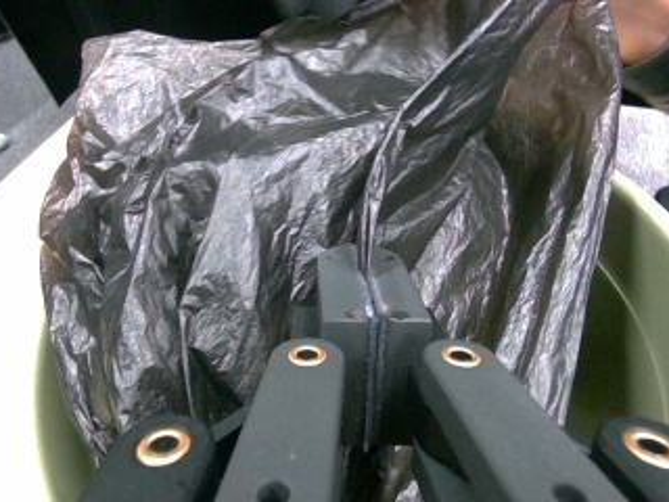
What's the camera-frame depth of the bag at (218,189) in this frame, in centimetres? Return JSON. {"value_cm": 14.7}
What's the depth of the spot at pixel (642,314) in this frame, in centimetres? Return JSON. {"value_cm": 16.5}
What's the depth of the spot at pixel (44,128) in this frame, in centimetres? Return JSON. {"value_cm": 165.7}
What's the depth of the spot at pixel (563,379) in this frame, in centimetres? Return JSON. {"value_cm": 10.5}
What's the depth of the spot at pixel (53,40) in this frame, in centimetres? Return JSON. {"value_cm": 130.7}
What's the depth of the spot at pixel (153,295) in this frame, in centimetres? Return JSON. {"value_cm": 12.9}
